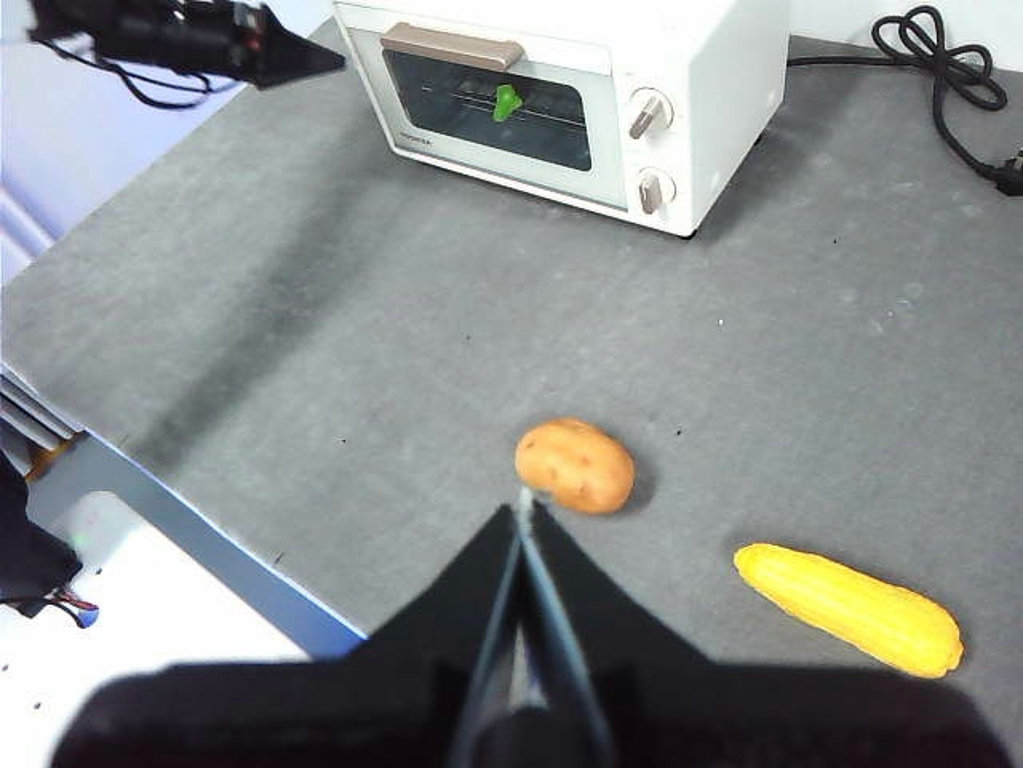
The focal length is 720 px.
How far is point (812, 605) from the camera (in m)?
0.445
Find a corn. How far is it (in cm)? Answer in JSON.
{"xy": [886, 620], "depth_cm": 42.7}
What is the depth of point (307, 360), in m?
0.680
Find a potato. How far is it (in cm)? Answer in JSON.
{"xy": [566, 456], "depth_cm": 50.9}
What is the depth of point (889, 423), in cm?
53.5
